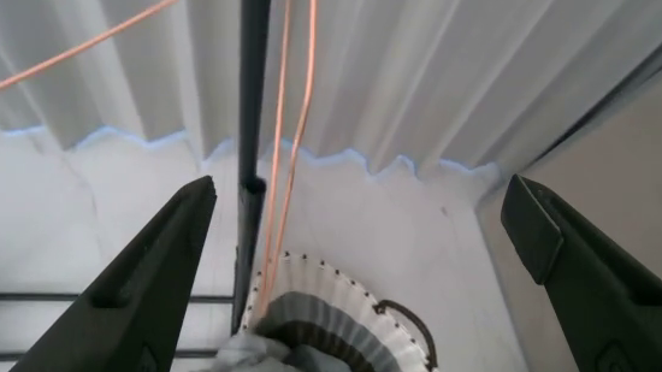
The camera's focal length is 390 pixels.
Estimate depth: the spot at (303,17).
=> 93.8 centimeters.
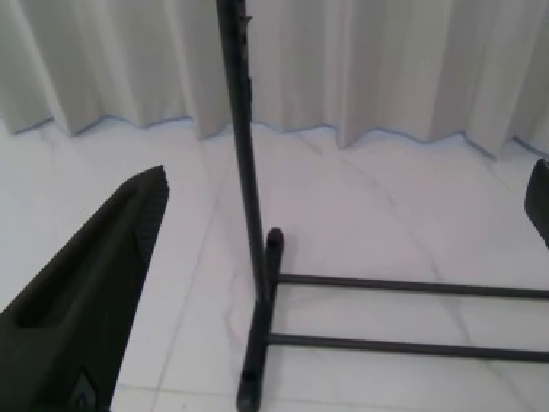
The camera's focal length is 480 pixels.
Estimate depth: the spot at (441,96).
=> 121.6 centimeters.
